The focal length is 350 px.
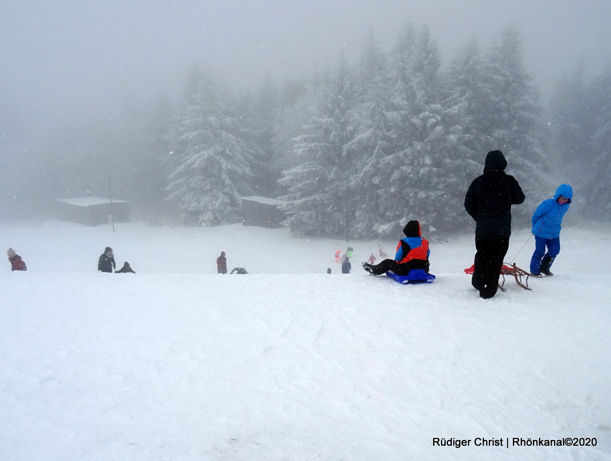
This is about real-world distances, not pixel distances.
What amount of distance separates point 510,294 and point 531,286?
647 mm

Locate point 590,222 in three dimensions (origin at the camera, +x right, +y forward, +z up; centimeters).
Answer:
(2137, 2638, 59)

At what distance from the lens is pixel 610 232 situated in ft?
69.8

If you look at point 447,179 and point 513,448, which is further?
point 447,179

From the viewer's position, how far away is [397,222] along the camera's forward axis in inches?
865

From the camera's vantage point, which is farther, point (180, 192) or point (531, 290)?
point (180, 192)

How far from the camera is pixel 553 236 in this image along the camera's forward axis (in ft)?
21.1

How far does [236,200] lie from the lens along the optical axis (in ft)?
107

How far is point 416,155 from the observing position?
72.3 feet

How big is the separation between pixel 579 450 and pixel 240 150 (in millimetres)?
33669

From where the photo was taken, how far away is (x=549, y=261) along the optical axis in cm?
646

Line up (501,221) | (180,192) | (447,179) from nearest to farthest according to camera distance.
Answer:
(501,221) < (447,179) < (180,192)

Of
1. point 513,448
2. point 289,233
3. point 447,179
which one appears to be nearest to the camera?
point 513,448

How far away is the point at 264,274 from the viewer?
25.2 ft

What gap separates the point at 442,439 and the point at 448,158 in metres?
21.4

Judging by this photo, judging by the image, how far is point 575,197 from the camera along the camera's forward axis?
2930cm

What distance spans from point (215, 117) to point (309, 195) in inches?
522

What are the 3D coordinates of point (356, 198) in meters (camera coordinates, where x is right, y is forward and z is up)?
(3.62, 25.05, 2.29)

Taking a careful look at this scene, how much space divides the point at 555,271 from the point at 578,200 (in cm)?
2677

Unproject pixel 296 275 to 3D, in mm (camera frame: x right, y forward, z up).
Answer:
(-201, 7551, -962)

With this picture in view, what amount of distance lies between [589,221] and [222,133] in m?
31.4

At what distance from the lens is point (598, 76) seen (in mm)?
32625

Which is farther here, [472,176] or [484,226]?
[472,176]
